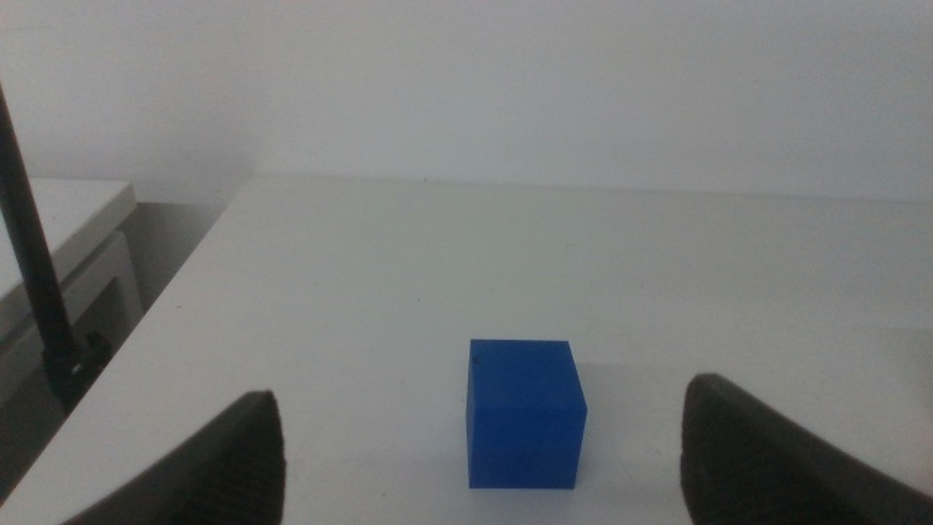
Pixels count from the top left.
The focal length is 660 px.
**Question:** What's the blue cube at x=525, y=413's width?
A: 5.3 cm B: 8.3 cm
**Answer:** A

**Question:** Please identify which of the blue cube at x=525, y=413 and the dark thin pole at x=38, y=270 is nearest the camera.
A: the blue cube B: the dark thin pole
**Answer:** A

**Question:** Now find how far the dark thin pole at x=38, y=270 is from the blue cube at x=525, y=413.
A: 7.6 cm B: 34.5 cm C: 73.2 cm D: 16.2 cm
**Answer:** B

